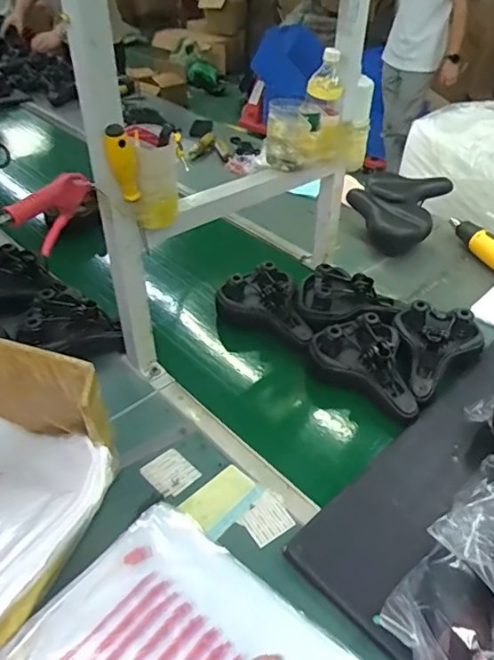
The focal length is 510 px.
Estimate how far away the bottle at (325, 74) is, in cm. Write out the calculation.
Edges: (340, 52), (315, 100)
Actual size: about 10.2 cm
Apparent size = sqrt((340 - 315)^2 + (100 - 52)^2) = 54 px
Distance from the camera = focal length * actual size / apparent size = 510 * 10.2 / 54 = 96.3 cm
